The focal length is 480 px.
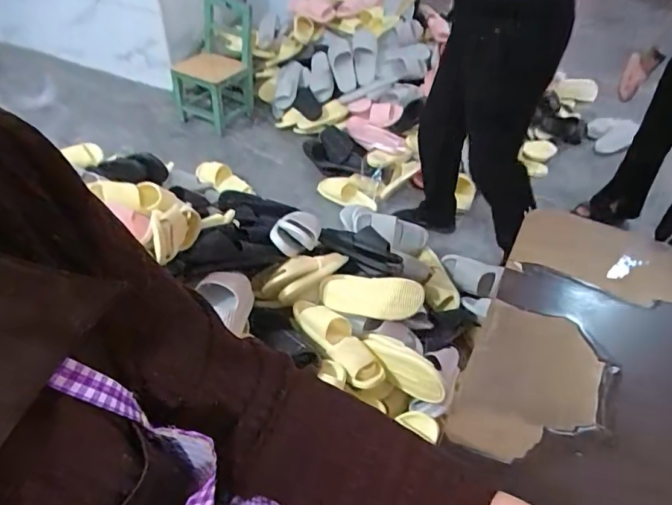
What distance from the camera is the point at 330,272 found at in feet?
4.218

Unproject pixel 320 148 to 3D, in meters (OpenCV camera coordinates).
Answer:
(-0.067, -0.450, 2.082)

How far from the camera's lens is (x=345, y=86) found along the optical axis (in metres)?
2.177

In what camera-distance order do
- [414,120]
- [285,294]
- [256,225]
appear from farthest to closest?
[414,120] → [256,225] → [285,294]

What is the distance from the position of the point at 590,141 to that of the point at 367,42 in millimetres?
1225

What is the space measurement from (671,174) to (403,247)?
1.099 m

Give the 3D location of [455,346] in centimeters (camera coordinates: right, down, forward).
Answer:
(33.6, 26.3, 135.1)

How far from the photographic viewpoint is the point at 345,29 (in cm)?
228.2

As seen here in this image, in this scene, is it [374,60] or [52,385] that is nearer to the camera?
[52,385]

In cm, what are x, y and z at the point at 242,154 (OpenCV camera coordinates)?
(-41.5, -43.4, 213.0)

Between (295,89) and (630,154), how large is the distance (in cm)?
149.0

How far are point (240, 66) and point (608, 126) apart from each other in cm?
179.6

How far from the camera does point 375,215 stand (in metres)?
1.522

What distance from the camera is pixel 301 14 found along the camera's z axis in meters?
2.370

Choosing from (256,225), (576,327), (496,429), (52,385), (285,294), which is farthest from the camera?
(256,225)

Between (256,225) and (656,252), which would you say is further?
(256,225)

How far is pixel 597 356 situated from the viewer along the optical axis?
19.10 inches

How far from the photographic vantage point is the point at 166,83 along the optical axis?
246.0 cm

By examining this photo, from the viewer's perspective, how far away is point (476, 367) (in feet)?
1.509

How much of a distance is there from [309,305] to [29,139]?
40.95 inches

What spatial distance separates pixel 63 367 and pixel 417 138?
1866mm

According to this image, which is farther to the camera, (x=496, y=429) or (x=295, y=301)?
(x=295, y=301)

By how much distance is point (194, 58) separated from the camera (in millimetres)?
2179
